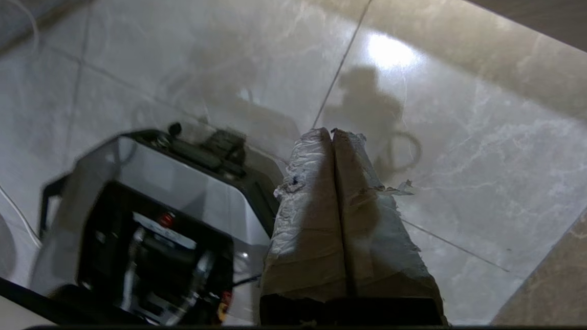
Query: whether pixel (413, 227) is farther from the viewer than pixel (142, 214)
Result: yes
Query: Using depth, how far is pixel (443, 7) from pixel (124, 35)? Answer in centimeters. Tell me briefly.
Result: I get 69.5 centimetres.
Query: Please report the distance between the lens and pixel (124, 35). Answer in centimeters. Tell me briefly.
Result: That's 77.2 centimetres.
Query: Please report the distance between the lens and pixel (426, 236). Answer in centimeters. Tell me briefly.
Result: About 73.9 centimetres from the camera.
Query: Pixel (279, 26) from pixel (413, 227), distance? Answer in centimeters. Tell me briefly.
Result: It's about 52.5 centimetres.
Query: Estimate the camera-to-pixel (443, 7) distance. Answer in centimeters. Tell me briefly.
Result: About 59.9 centimetres from the camera.
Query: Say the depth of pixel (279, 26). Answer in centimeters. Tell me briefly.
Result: Close to 68.2 centimetres.
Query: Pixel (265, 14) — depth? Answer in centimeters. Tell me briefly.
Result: Roughly 68.2 centimetres from the viewpoint.
